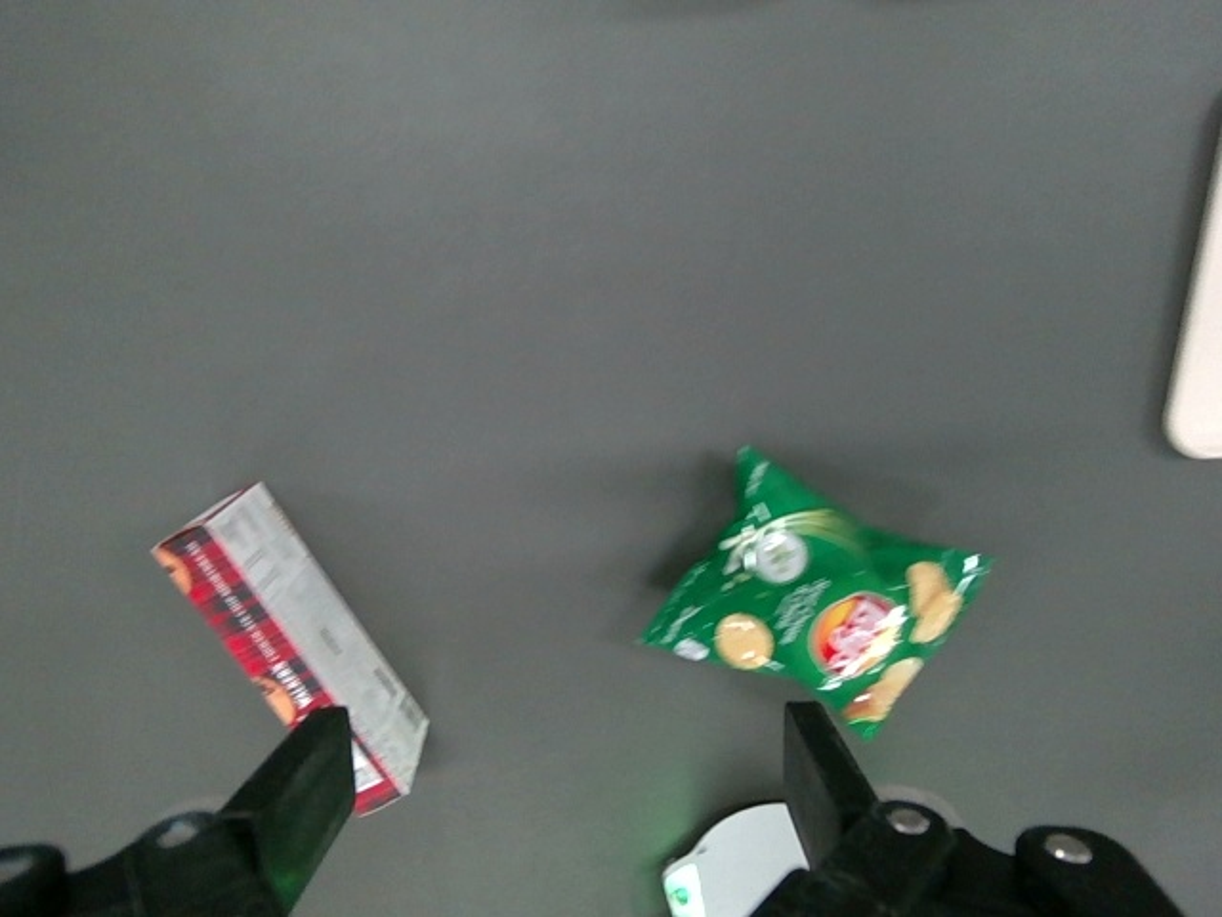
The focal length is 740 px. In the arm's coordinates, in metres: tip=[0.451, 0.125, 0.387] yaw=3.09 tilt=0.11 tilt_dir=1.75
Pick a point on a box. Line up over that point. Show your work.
Box: pixel (287, 646)
Going straight down, the gripper lands at: (582, 398)
Gap right in the picture ≈ -0.203 m
Gap up in the picture ≈ -0.157 m
Picture right, in the arm's axes = (cos(yaw), sin(yaw)) = (cos(3.09), sin(3.09)) = (-0.999, 0.052)
Picture up, in the arm's axes = (-sin(yaw), cos(yaw)) = (-0.052, -0.999)
Move = gap right × picture right + gap up × picture up = -0.203 × (-0.999, 0.052) + (-0.157) × (-0.052, -0.999) = (0.211, 0.146) m
New position = tip + move = (0.451, 0.125) + (0.211, 0.146) = (0.662, 0.271) m
Length of the move = √(0.211² + 0.146²) = 0.257 m
Lined up before moving (within 0.02 m)? 0.257 ≥ 0.02, so no
